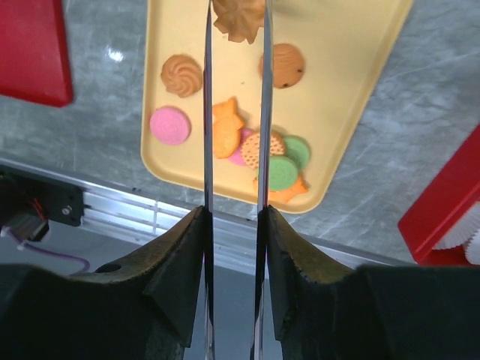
Suppose the photo fades out column by column, beginning on the left. Is the yellow tray located at <343, 37> gone before the middle of the picture?
no

Drag the yellow tray located at <343, 37> horizontally toward the nearest side edge of the frame. Which of its sides is at the back, right or left?
left

